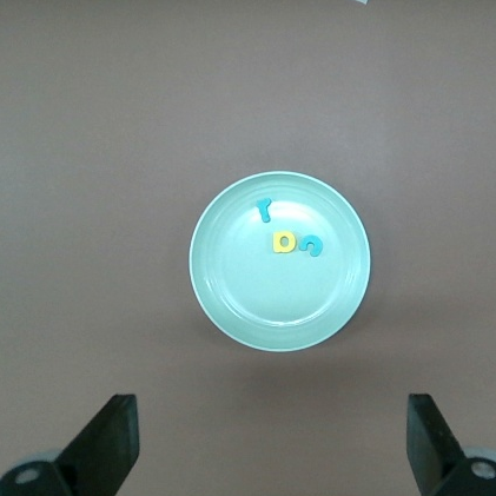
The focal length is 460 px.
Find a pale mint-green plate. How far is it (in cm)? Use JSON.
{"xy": [279, 302], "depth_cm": 51.8}
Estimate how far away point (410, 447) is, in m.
0.146
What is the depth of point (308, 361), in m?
0.526
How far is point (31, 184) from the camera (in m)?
0.528
